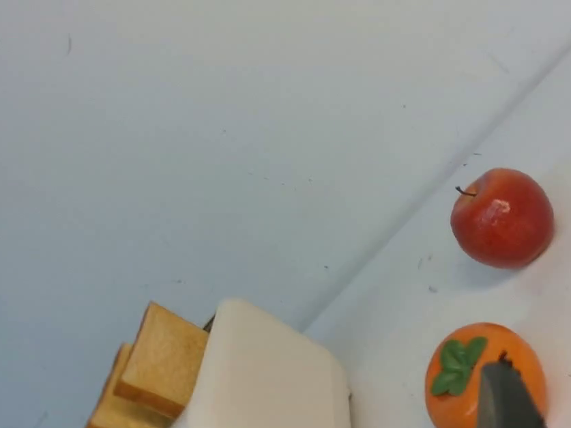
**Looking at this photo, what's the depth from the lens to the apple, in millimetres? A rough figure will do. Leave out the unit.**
485

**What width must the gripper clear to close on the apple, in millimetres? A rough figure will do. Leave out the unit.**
78

